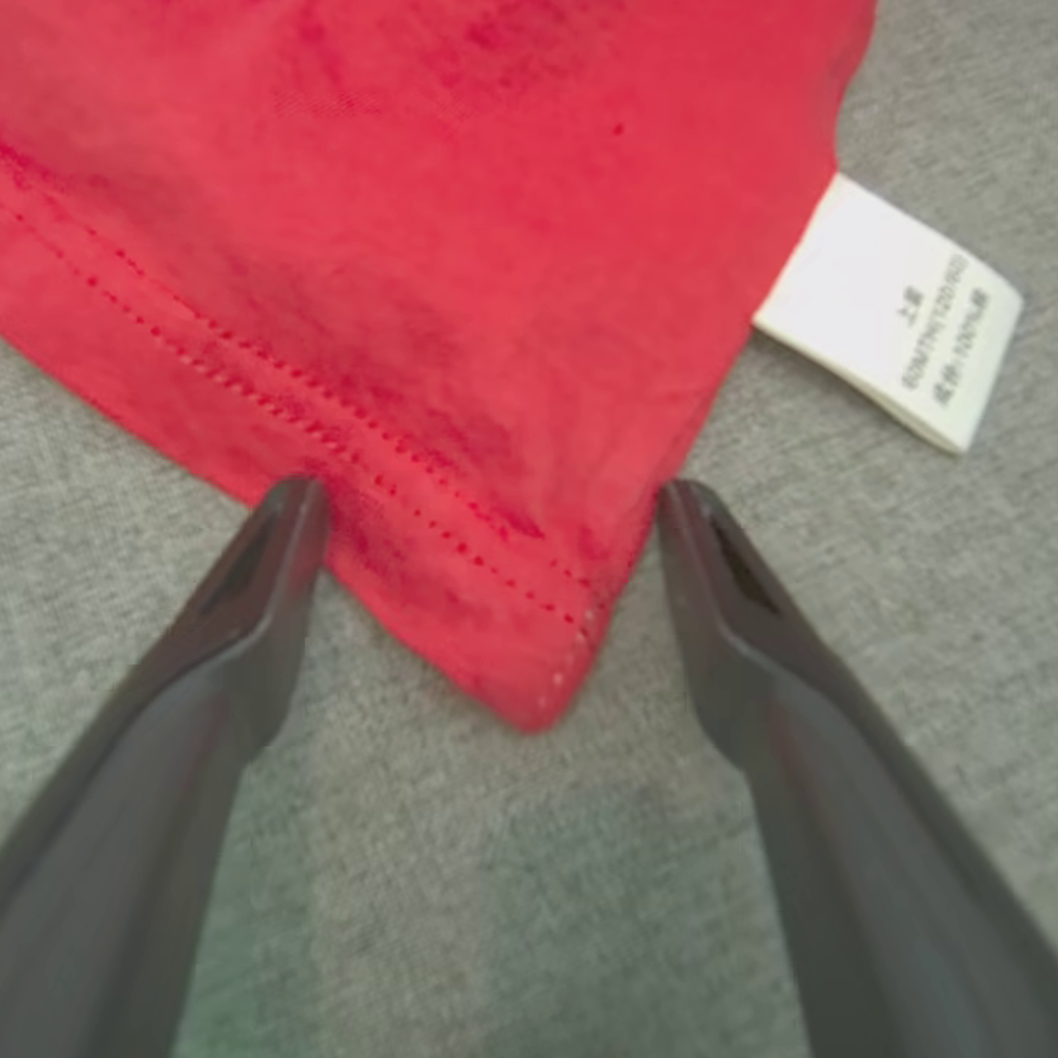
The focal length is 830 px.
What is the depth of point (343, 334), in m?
0.10
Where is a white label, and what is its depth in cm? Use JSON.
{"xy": [891, 310], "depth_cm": 10.5}
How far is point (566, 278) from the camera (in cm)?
10.3
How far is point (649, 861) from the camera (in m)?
0.09
